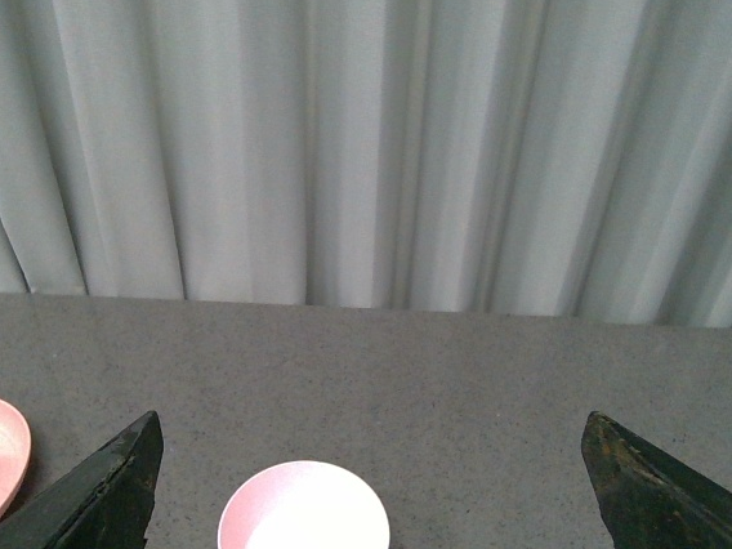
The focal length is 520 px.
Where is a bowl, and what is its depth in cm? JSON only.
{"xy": [303, 536], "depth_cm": 40.7}
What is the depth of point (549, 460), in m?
0.48
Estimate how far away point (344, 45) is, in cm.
57.5
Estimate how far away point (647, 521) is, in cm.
8.2
